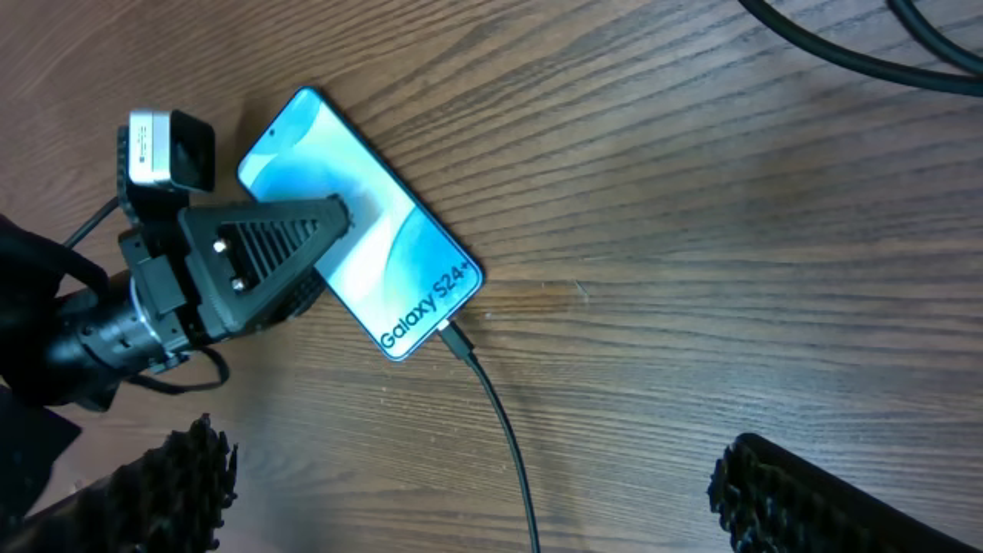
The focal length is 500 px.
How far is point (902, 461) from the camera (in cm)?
20.6
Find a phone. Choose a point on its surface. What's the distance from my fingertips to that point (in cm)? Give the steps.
Where the fingertips would meet: at (485, 457), depth ≈ 9.5 cm
Phone: at (401, 274), depth ≈ 30.0 cm
Forward = object depth - fingertip depth = 30.0 - 9.5 = 20.5 cm
Right of the fingertips ≈ -5.1 cm
Down from the fingertips ≈ -3.5 cm
Straight-line distance = √(forward² + right² + down²) = √(20.5² + (-5.1)² + (-3.5)²) = 21.4 cm
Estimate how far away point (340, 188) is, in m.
0.304
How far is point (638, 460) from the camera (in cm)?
26.7
